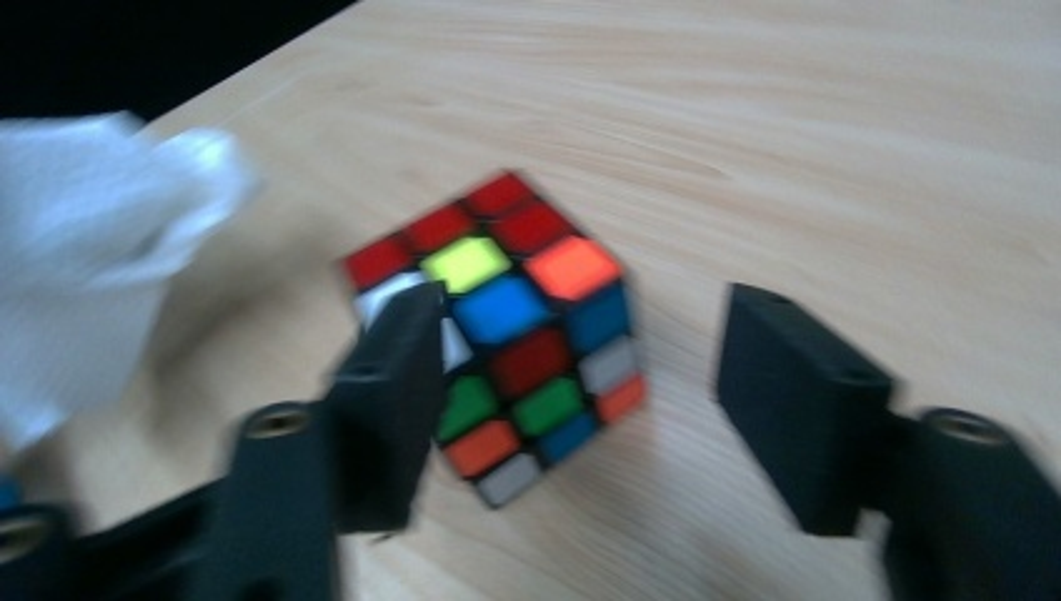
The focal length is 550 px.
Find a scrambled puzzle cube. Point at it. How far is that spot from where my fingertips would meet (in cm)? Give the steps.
Where the fingertips would meet: pixel (572, 331), depth ≈ 11.2 cm
Scrambled puzzle cube: pixel (544, 371), depth ≈ 12.4 cm
Ahead = object depth - fingertip depth = 12.4 - 11.2 = 1.2 cm
Right of the fingertips ≈ -0.6 cm
Down from the fingertips ≈ 1.0 cm
Total distance = √(ahead² + right² + down²) = √(1.2² + (-0.6)² + 1.0²) = 1.7 cm
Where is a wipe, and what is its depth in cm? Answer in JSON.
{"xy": [116, 199], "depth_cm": 16.3}
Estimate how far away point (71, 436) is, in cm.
20.6
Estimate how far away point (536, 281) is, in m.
0.12
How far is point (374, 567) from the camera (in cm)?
14.4
